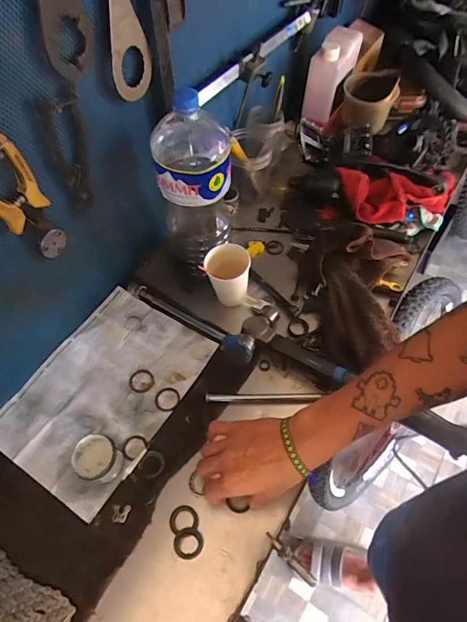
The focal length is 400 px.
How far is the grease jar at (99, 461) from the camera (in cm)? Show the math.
Edges: (70, 459), (123, 459)
True span ≈ 6.9 cm
Span in the image = 123 − 70 = 53 px
Depth = focal length × true span ÷ span in the image = 400 × 6.9 ÷ 53 = 52.1 cm
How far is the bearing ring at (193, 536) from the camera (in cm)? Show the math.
Edges: (188, 528), (188, 560)
True span ≈ 3.9 cm
Span in the image = 560 − 528 = 32 px
Depth = focal length × true span ÷ span in the image = 400 × 3.9 ÷ 32 = 48.8 cm
